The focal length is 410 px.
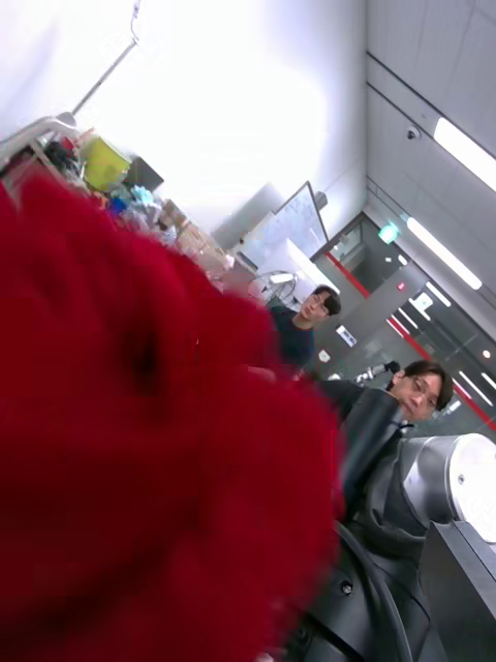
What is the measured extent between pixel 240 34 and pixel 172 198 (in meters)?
1.076

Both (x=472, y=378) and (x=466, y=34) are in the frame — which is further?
(x=472, y=378)

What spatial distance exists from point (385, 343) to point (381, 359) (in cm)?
20.0

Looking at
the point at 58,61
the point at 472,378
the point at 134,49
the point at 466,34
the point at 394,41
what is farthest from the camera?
the point at 472,378

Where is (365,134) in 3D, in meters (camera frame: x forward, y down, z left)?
(4.347, -2.122, -1.290)

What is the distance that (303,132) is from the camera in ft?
11.472

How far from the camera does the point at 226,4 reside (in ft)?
6.977

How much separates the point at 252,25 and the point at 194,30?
17.41 inches

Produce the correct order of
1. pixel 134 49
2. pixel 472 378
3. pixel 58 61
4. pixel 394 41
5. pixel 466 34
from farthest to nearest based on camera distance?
pixel 472 378 > pixel 394 41 > pixel 466 34 > pixel 134 49 > pixel 58 61

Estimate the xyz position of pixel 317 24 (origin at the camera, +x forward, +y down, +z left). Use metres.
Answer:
(2.704, -2.074, -0.486)

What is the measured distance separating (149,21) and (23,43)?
2.081 feet

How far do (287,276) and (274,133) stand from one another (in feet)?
3.879

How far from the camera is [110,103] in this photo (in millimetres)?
2039

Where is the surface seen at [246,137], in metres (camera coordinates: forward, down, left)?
(2.993, -1.442, -0.005)

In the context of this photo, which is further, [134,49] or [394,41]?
[394,41]

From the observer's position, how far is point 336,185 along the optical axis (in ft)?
15.366

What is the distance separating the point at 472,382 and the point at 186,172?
3958 millimetres

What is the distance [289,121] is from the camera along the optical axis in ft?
10.656

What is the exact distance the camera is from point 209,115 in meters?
2.587

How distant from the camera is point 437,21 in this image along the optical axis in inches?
101.90

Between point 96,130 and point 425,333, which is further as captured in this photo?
point 425,333

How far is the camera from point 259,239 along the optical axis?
402.0 cm

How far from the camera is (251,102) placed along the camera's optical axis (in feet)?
9.114
